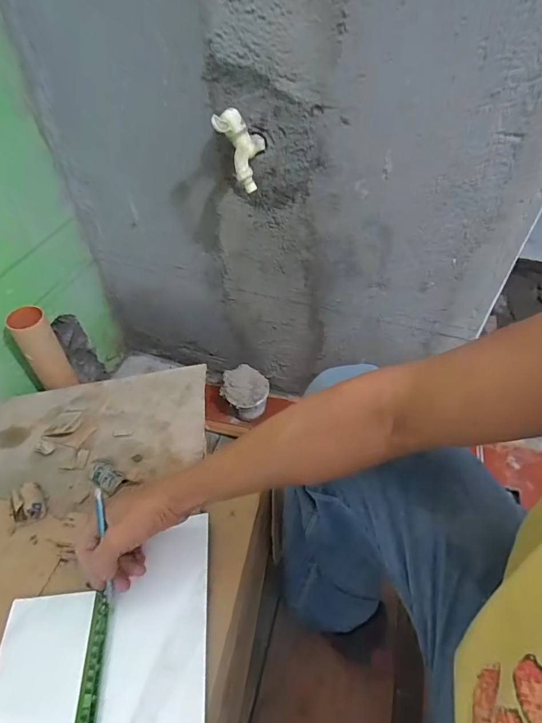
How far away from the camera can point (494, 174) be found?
1.736 feet

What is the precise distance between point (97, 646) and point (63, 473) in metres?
0.241

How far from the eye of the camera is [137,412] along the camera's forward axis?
2.223 ft

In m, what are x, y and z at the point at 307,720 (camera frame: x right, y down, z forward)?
(0.053, 0.513, 0.604)

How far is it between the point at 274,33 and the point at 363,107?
0.443ft

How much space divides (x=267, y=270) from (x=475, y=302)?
0.349m

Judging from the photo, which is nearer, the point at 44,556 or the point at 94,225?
the point at 44,556

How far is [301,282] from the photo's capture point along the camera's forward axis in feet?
2.469

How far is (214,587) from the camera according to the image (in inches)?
19.49

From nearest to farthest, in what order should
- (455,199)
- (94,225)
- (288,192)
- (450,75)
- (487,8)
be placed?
(487,8) → (450,75) → (455,199) → (288,192) → (94,225)

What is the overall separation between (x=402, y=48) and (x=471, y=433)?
1.444ft

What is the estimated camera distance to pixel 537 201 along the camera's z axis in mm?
529

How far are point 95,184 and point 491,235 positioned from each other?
644 mm

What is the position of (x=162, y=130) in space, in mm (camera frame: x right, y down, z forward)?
(-162, -344, 630)

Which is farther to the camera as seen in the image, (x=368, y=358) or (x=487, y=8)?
(x=368, y=358)

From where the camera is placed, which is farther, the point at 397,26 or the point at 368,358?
the point at 368,358

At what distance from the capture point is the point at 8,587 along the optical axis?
0.498 metres

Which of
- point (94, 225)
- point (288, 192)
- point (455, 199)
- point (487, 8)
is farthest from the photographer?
point (94, 225)

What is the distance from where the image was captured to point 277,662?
63.9 centimetres

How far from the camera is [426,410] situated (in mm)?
318

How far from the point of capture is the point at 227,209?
69.4 cm

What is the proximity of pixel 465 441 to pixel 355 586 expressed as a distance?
35.6 cm

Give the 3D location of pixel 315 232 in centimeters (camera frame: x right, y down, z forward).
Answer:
(7.1, -20.3, 66.7)
